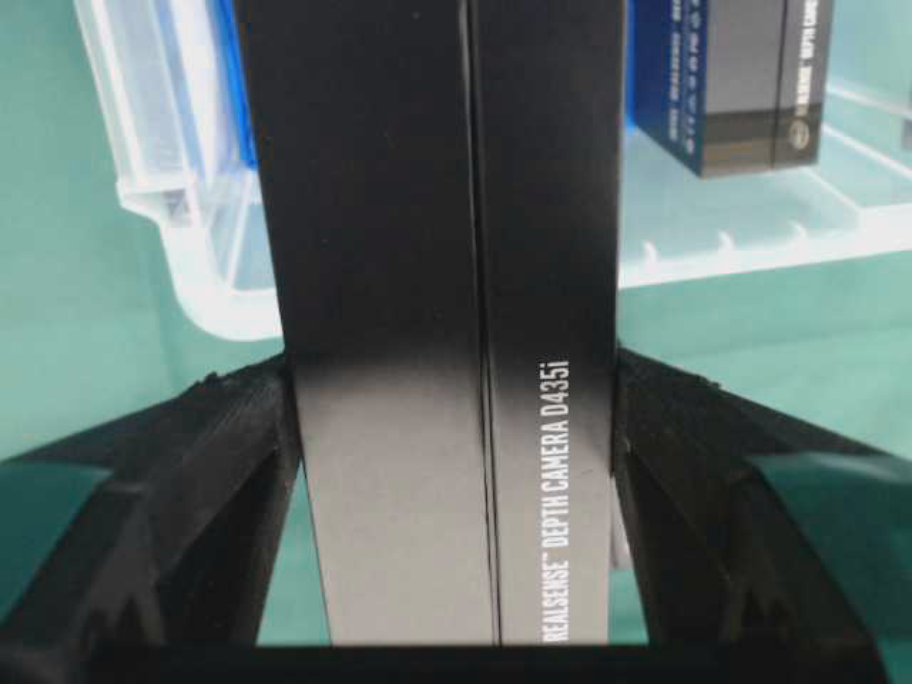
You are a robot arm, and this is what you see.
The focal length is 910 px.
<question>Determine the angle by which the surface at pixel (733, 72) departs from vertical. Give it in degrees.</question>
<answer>84</answer>
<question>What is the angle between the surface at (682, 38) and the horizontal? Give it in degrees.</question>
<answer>90</answer>
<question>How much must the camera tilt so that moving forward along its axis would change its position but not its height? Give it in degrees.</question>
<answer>61</answer>
